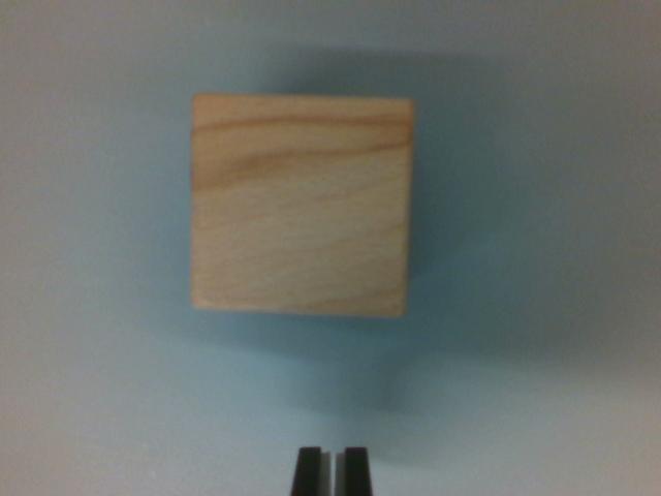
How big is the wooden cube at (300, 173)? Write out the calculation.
Real size: about 4.3 cm
Edges: (296, 312), (303, 95)
Size in the image = sqrt((303 - 296)^2 + (312 - 95)^2) = 217 px
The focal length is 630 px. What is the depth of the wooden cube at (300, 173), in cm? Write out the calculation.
Depth = focal length * real size / size in the image = 630 * 4.3 / 217 = 12.5 cm
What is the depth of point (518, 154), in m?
0.166
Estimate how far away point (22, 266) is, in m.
0.171
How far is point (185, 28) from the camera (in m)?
0.166
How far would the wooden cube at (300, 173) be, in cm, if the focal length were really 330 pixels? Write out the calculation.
Depth = focal length * real size / size in the image = 330 * 4.3 / 217 = 6.5 cm
